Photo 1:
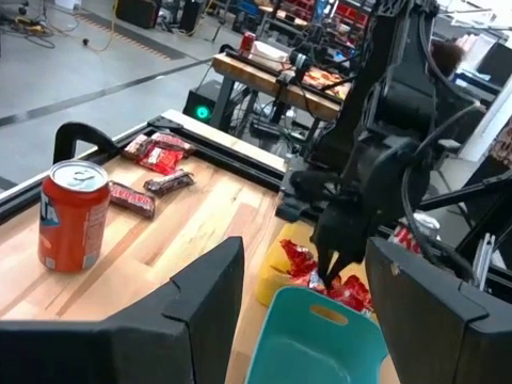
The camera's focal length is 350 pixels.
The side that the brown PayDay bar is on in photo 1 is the left.
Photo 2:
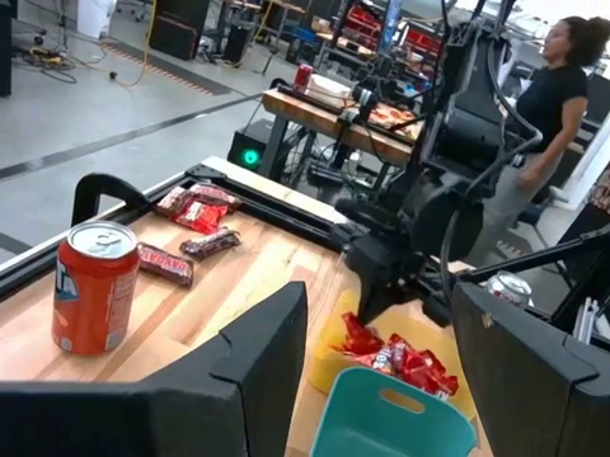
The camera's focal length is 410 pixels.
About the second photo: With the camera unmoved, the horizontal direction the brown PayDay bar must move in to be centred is right.
